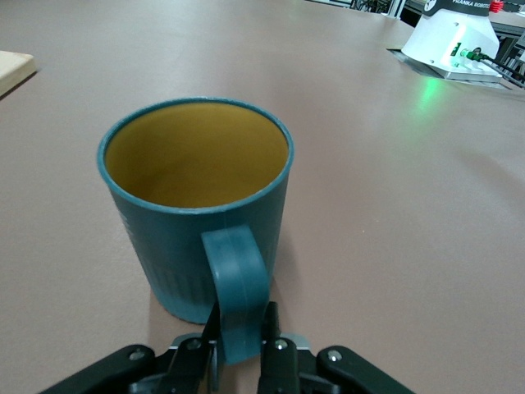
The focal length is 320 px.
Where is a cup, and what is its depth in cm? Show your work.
Location: (194, 168)
Edge pixels: (168, 311), (205, 97)
Size in the image = sqrt((205 - 168)**2 + (311 - 97)**2) = 217 px
Physical size ~ 10.7 cm
Depth = focal length * physical size / size in the image = 320 * 10.7 / 217 = 15.8 cm
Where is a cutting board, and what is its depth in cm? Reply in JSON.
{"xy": [17, 66], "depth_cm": 34.9}
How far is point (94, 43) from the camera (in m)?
0.497
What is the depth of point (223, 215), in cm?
10.4
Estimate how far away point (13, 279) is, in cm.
17.4
